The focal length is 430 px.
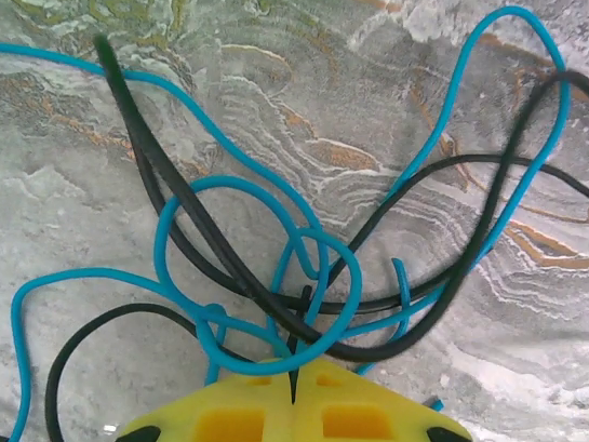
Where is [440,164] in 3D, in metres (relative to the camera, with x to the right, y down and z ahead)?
(0.033, -0.013, 0.097)

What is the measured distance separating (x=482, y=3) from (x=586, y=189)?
1.97 inches

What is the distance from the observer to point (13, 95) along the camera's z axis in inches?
3.52

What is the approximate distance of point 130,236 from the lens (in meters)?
0.092

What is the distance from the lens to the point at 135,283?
0.091 metres

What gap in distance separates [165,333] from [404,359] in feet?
0.178

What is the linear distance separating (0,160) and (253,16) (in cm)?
6.3

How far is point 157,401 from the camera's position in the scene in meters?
0.092

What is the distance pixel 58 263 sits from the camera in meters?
0.090

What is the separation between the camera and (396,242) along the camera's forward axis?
0.097 metres

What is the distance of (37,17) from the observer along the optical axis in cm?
9.0

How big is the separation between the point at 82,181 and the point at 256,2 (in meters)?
0.055

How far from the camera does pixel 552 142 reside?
100mm

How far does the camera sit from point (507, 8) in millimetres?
98

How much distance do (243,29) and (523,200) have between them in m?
0.075

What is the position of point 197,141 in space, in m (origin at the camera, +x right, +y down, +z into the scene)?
(-0.021, -0.018, 0.093)

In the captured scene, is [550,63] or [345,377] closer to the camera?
[345,377]

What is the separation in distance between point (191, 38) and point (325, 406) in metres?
0.080

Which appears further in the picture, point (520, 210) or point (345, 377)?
point (520, 210)

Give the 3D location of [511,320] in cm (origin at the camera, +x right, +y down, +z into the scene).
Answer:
(5.1, 2.3, 10.0)
